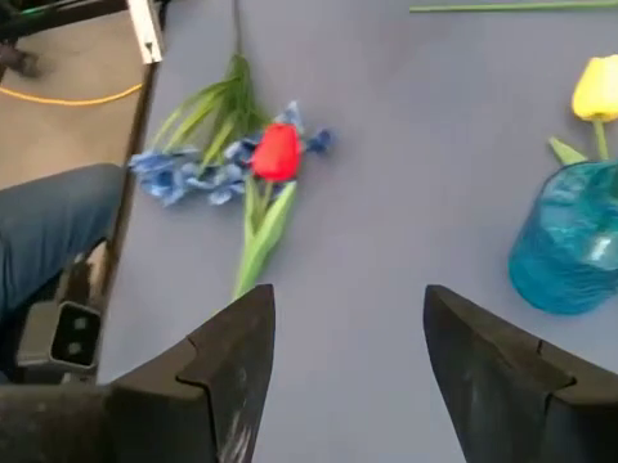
Question: Camera distance of pixel (383, 66)?
[a] 8.5 centimeters [b] 38.8 centimeters [c] 4.0 centimeters [d] 18.2 centimeters
Answer: b

Question: Is pixel (466, 201) or is pixel (558, 363) the farther one from the camera?
[a] pixel (558, 363) [b] pixel (466, 201)
Answer: b

Question: Of pixel (328, 346) and pixel (314, 77), which lies nearer to the camera?
[a] pixel (314, 77) [b] pixel (328, 346)
Answer: b

Question: Along the viewing direction, how far away is pixel (149, 40)?
[a] 27.5 centimeters [b] 46.0 centimeters [c] 16.4 centimeters
Answer: b

Question: distance pixel (328, 346) and pixel (558, 363)
[a] 11.2 centimeters [b] 23.1 centimeters [c] 5.4 centimeters [d] 2.6 centimeters
Answer: b

